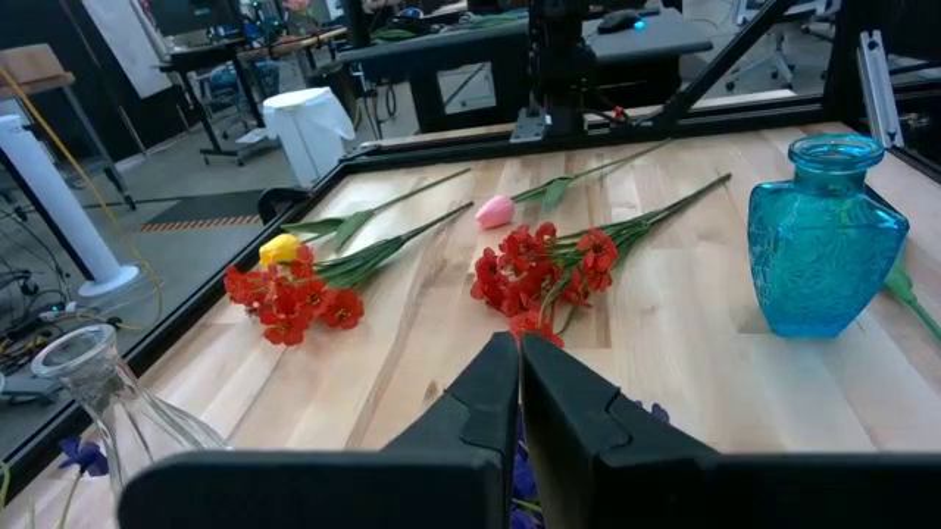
[request] If your gaze crosses the photo side to side and lands on the purple flower located at x=83, y=453 earlier than the pink tulip located at x=494, y=213, which edge is it heading toward, right or left?
[reply] right
[request] Were both items moved onto the same ray from the camera without changing their distances, which would be the occluded one, the purple flower located at x=83, y=453 or the pink tulip located at x=494, y=213?
[reply] the pink tulip
[request] After mirroring the image top-to-bottom, which would appear higher, the purple flower located at x=83, y=453 or the blue vase located at x=825, y=234?
[reply] the purple flower
[request] Because of the blue vase located at x=825, y=234, which side of the frame is the safe lane, left or right?
[reply] left
[request] If the photo is flipped horizontally, on which side of the pink tulip located at x=494, y=213 would the blue vase located at x=825, y=234 appear: right or left?
[reply] left
[request] If the picture were mirrored top-to-bottom, would the purple flower located at x=83, y=453 then sit nearer the bottom edge than the pink tulip located at x=494, y=213?
[reply] no
